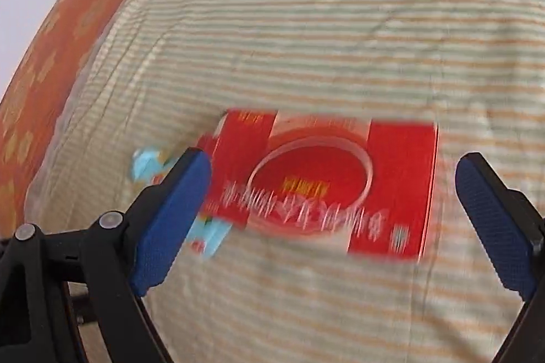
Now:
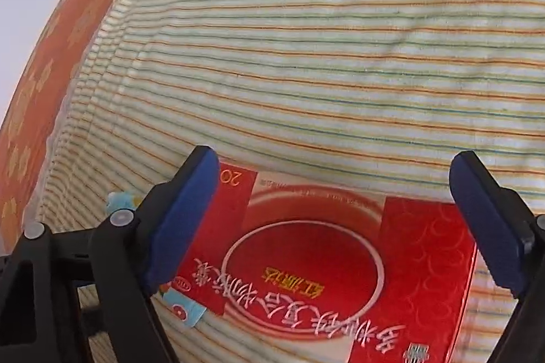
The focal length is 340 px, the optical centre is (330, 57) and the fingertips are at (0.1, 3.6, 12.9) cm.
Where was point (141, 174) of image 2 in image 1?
[165, 136]
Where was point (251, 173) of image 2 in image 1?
[270, 112]
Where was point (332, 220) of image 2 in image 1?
[332, 140]
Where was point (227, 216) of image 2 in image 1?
[251, 146]
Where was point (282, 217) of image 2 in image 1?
[295, 140]
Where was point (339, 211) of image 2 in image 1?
[337, 134]
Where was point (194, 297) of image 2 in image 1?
[221, 217]
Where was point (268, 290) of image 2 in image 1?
[284, 198]
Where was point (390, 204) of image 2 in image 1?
[374, 127]
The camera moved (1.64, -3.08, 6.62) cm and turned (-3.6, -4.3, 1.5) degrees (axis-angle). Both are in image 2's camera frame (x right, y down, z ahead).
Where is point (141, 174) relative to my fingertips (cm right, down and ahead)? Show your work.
Same point in image 1: (165, 136)
Lens distortion: too large to triangulate
Depth ≈ 20.7 cm
Right of the camera ≈ -13.7 cm
Down from the camera ≈ 8.5 cm
Offset = (right, down, depth) − fingertips = (-13.7, 8.5, 20.7) − (0.1, 3.6, 12.9) = (-13.8, 4.9, 7.8) cm
Between the fingers? no
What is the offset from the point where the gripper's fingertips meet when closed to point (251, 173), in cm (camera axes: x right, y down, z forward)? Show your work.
Same point in image 1: (270, 112)
Lens distortion: small
With the camera's turn undone = (270, 112) rotated by (3.6, 4.3, -1.5) degrees = (298, 91)
Shift in y = 91 − 173 = -82 px
Pixels from centre = 91 − 57 = 34 px
Depth = (focal length × move down − pixels from centre × move ahead) / shift = (340 × (-3.08) − 34 × 6.62) / (-82) = (-1047.2 − 225.08) / (-82) = -1272.28 / (-82) = 15.5 cm
Right of the camera ≈ -3.9 cm
Down from the camera ≈ 5.7 cm
Offset = (right, down, depth) − fingertips = (-3.9, 5.7, 15.5) − (0.1, 3.6, 12.9) = (-4.0, 2.1, 2.6) cm
Between the fingers? no
